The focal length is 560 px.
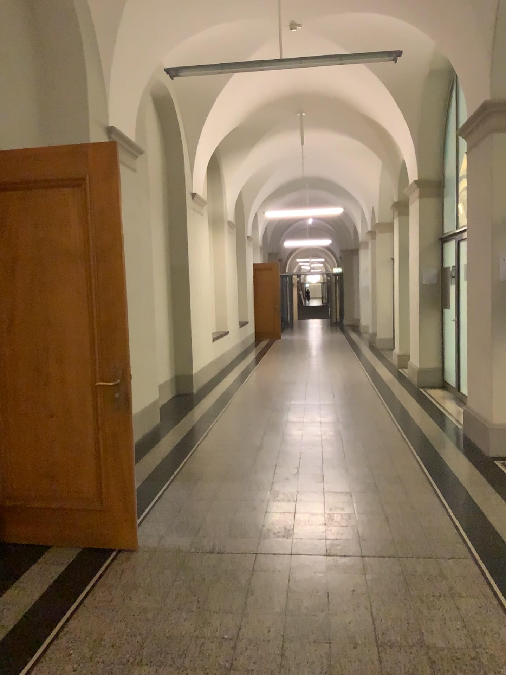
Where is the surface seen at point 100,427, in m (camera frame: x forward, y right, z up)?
(3.30, -0.90, -0.54)

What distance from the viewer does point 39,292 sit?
10.9 feet

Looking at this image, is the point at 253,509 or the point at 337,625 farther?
the point at 253,509

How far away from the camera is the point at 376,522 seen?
3.61 m

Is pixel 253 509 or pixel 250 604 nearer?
pixel 250 604

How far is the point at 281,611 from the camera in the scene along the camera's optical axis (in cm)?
265

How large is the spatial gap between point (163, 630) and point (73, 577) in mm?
737

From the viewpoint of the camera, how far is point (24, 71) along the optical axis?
450cm

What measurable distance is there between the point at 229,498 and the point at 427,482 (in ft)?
4.92

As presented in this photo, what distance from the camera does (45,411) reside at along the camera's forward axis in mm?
3379

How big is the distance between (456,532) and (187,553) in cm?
163

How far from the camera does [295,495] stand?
410 cm

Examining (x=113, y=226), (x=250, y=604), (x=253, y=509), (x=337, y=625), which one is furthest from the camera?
(x=253, y=509)

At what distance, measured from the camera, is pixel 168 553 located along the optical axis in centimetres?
325

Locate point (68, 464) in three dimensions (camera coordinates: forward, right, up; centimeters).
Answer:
(338, -111, -77)

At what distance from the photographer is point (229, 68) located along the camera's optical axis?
381 cm

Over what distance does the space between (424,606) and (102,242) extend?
251cm

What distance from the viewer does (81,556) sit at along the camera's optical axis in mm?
3242

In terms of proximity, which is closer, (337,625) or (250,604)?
(337,625)

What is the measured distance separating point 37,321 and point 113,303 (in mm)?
508

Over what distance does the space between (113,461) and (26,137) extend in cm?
283

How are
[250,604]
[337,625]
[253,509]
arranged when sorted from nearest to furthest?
[337,625], [250,604], [253,509]

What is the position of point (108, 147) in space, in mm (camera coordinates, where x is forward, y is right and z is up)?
(3176, -822, 1057)
